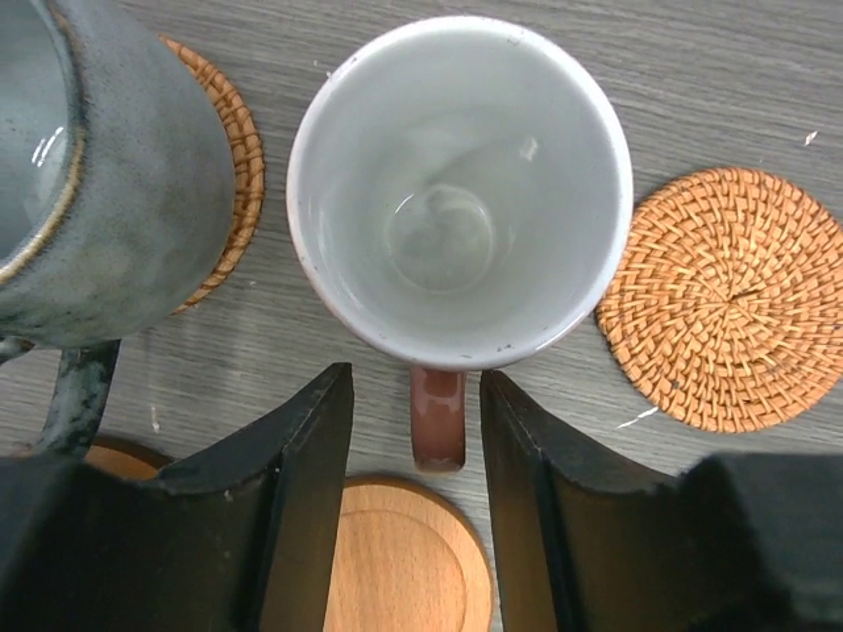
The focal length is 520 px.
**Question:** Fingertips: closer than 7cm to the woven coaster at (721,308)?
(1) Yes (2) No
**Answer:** 2

